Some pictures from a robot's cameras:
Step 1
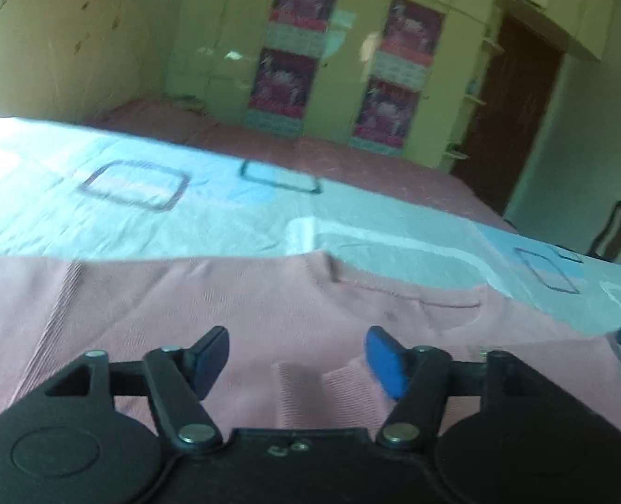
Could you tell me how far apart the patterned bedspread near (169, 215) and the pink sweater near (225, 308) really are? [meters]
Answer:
0.13 metres
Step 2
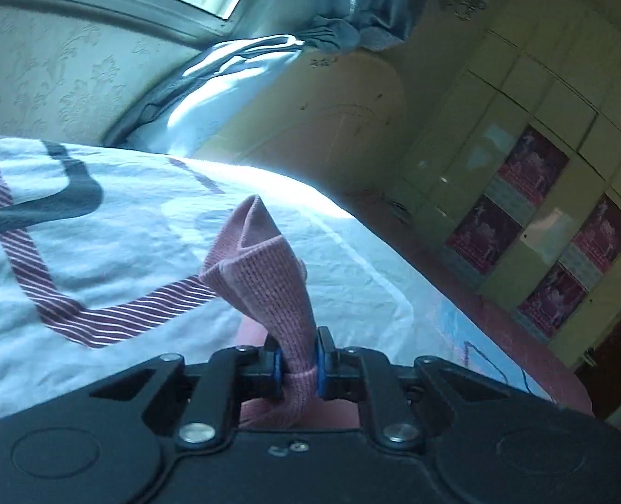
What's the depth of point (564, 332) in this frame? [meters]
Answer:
2.08 metres
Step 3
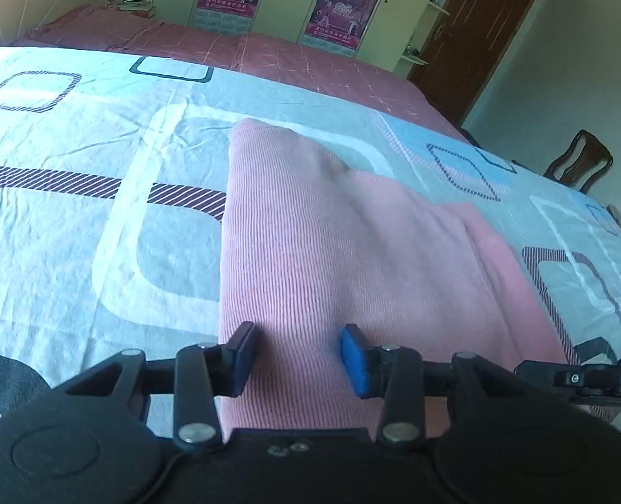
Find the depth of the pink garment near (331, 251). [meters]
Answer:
0.19 metres
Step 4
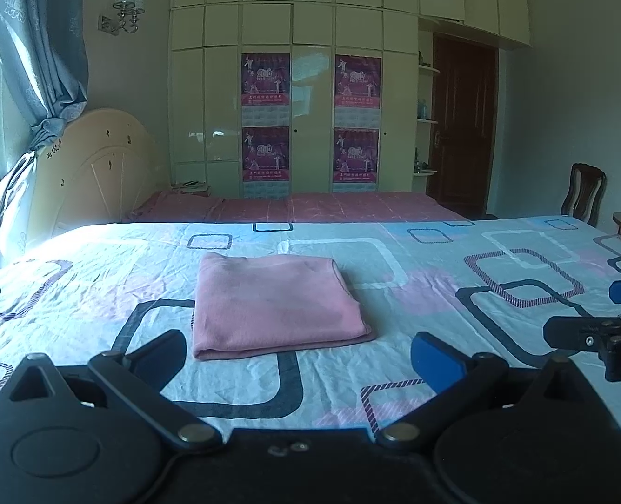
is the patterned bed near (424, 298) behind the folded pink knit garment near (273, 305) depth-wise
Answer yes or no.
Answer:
yes
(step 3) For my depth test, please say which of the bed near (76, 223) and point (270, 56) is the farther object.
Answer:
point (270, 56)
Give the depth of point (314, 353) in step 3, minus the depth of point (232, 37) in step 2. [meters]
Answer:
-0.51 metres
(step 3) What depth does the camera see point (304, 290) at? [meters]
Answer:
0.17 metres
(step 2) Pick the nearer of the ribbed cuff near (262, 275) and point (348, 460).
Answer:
point (348, 460)
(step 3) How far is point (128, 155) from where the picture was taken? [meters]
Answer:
0.25 metres
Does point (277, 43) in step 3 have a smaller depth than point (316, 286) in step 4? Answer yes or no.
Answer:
no
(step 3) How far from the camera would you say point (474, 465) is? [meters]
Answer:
0.05 metres
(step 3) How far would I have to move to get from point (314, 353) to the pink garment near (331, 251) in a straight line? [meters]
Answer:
0.06 metres
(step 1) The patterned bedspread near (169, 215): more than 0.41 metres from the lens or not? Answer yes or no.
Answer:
no
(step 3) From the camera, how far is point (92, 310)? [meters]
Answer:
0.16 metres
